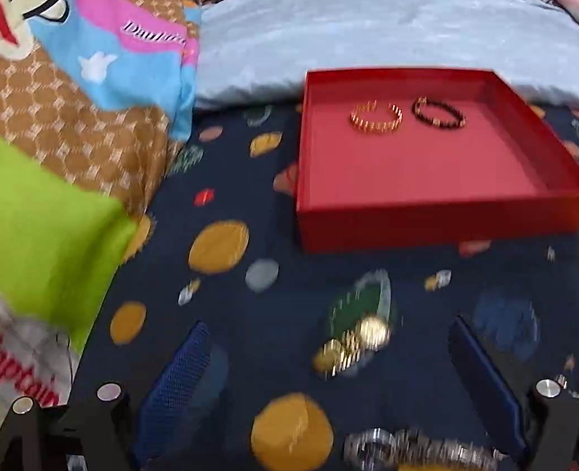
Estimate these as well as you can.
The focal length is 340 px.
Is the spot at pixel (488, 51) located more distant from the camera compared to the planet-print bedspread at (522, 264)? Yes
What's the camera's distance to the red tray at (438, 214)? 21.2 centimetres
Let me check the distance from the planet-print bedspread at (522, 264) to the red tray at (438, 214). 8.4 centimetres
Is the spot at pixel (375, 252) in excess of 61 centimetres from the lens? No
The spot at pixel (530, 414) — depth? 5.8 centimetres
